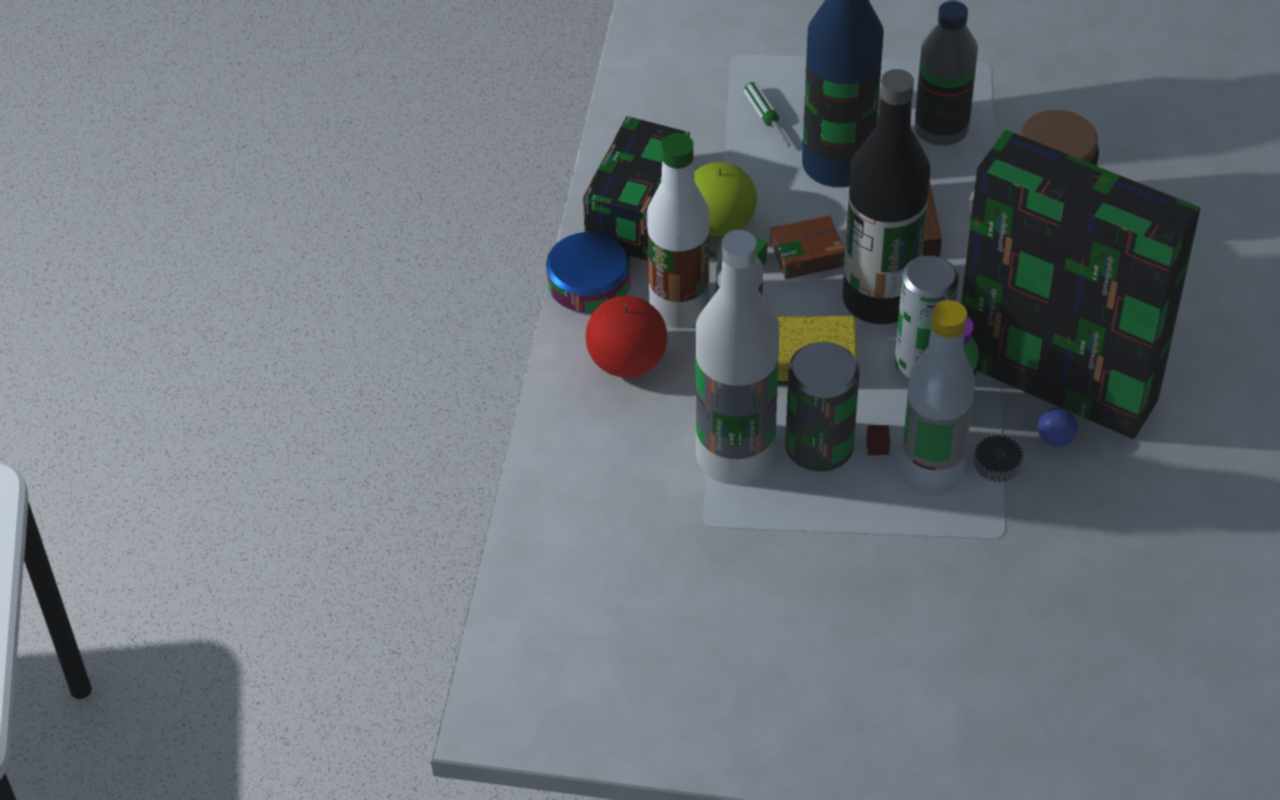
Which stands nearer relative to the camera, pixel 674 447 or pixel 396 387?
pixel 674 447

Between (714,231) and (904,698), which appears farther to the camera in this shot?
(714,231)

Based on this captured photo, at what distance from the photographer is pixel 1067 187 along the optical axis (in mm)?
2340

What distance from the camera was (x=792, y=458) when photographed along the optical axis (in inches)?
98.10

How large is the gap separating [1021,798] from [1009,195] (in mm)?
539

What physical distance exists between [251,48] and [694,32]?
4.759ft

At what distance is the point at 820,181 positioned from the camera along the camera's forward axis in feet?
8.932

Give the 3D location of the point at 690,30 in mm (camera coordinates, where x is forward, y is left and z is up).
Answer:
(2875, -56, 407)

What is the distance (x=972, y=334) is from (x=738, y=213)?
0.278 meters

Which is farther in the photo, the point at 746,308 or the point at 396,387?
the point at 396,387

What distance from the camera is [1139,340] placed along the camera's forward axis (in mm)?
2402

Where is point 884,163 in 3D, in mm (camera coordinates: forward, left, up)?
(2445, -229, 222)

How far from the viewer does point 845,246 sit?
2570 mm

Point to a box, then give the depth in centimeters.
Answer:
(807, 247), 263.9 centimeters

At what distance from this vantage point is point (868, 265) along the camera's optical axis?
2541mm

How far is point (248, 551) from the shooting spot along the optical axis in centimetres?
353.3

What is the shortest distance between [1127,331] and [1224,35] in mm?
594

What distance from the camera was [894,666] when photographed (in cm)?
235.3
